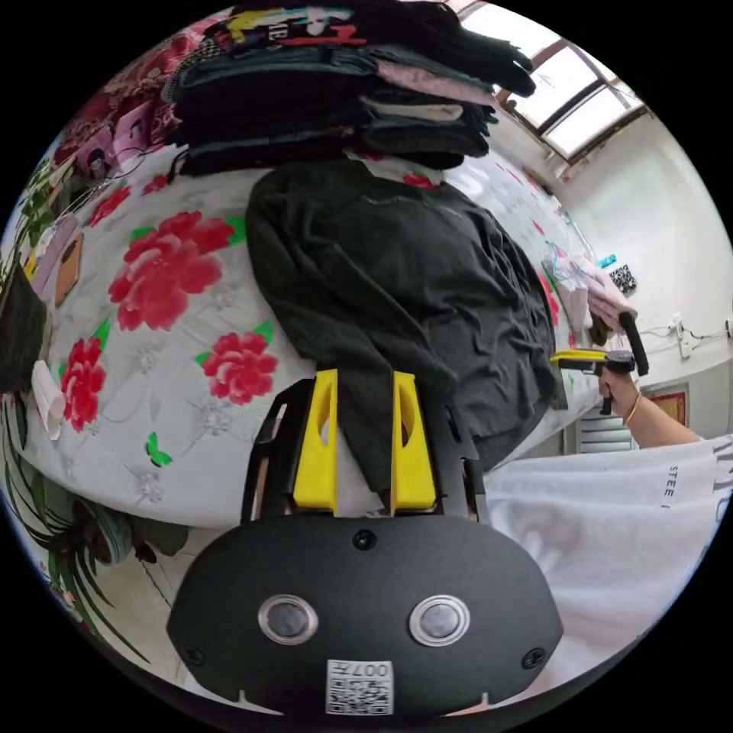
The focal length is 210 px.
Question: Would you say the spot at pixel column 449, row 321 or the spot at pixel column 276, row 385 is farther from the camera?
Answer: The spot at pixel column 449, row 321

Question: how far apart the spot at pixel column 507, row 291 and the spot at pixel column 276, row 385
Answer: 44.3 centimeters

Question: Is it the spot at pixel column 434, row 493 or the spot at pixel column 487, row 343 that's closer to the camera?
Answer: The spot at pixel column 434, row 493

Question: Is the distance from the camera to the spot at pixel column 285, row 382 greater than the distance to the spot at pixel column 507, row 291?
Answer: No

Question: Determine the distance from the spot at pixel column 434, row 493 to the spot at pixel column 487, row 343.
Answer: 31.8 centimeters

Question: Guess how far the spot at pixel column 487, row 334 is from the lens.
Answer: 32.0 centimeters

